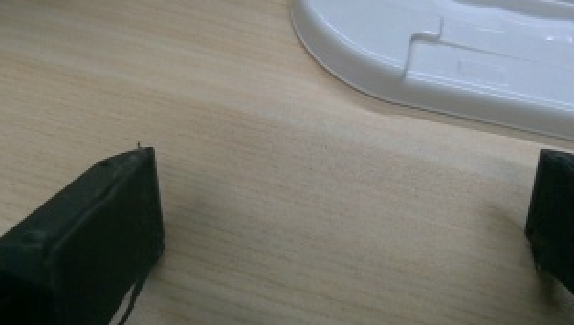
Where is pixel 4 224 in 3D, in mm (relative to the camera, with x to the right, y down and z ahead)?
(-68, 15, 104)

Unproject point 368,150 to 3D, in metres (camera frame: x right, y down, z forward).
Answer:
(0.021, -0.003, 0.108)

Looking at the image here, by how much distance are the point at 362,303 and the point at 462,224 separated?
0.031m

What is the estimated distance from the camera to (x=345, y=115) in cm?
11.3

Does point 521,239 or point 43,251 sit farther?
point 521,239

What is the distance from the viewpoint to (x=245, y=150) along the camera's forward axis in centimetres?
11.0

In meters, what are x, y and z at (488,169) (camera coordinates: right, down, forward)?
(0.052, 0.002, 0.104)

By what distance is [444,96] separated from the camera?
0.106 m

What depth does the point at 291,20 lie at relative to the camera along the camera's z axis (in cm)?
12.8

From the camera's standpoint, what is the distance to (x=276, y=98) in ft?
0.382

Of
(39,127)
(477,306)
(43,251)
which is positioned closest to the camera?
(43,251)

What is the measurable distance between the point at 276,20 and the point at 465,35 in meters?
0.057

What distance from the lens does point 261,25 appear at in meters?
0.128

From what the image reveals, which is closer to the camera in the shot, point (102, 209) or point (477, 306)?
point (102, 209)

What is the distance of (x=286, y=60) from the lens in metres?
0.122

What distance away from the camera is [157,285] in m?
0.096

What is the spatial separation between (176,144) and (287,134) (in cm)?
2.9

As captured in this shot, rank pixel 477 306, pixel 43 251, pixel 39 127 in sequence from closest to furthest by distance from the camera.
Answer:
pixel 43 251 → pixel 477 306 → pixel 39 127

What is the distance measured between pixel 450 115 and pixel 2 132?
0.400 ft

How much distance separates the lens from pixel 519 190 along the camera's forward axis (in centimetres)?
10.2

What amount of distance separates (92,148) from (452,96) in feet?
0.313

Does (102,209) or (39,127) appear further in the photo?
(39,127)

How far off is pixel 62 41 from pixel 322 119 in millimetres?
84
